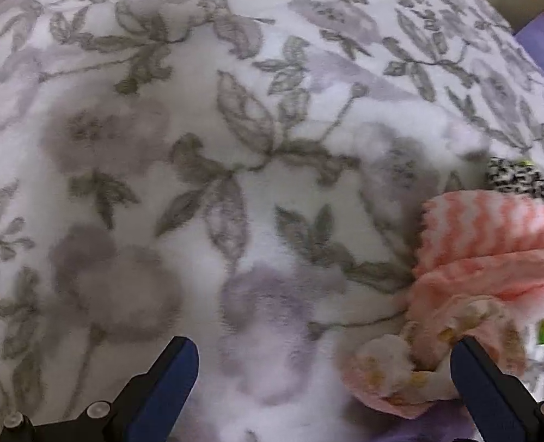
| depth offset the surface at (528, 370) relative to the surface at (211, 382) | 4 centimetres |
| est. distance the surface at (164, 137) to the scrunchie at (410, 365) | 16 centimetres |
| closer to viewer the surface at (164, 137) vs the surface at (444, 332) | The surface at (444, 332) |
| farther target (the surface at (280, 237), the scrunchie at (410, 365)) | The surface at (280, 237) |
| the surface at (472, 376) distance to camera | 8 centimetres |
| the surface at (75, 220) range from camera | 14 centimetres |
